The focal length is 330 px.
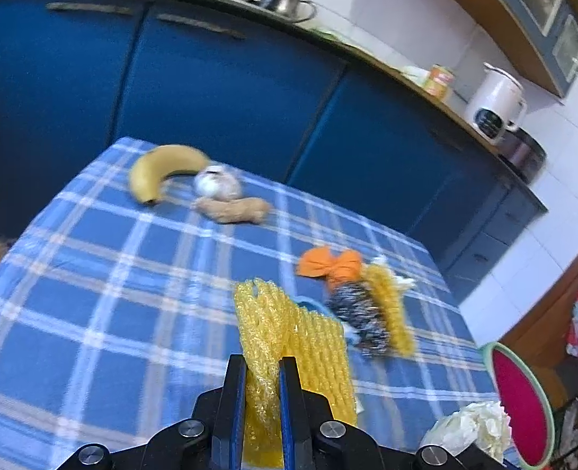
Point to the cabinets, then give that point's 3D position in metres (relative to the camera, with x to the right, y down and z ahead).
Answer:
(193, 93), at (-0.165, -0.261, 0.536)

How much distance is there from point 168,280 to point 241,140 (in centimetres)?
43.7

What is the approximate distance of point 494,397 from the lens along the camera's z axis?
1.039 ft

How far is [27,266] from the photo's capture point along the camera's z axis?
0.194 metres

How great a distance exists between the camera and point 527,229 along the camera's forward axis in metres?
1.263

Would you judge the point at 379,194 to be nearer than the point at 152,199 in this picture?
No

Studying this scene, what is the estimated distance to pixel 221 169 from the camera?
37.5cm

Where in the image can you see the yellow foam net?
(289, 342)

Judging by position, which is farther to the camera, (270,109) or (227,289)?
(270,109)

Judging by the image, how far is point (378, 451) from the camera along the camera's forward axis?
0.061m

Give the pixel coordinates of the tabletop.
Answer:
(71, 320)

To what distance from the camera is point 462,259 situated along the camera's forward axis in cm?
122.5

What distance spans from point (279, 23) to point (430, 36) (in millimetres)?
951

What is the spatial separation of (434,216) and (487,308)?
78.3cm

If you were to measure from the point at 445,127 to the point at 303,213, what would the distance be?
22.04 inches

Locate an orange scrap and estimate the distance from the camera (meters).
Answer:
(328, 263), 0.348 meters

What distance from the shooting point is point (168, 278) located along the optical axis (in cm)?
25.6

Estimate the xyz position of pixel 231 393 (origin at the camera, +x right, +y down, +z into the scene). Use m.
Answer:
(-0.016, 0.045, 0.084)

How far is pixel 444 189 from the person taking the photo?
2.984ft

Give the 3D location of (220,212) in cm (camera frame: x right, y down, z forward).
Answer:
(-7.3, -2.5, 34.7)

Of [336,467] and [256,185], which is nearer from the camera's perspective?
[336,467]

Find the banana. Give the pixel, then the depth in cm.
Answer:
(161, 170), 35.1 cm
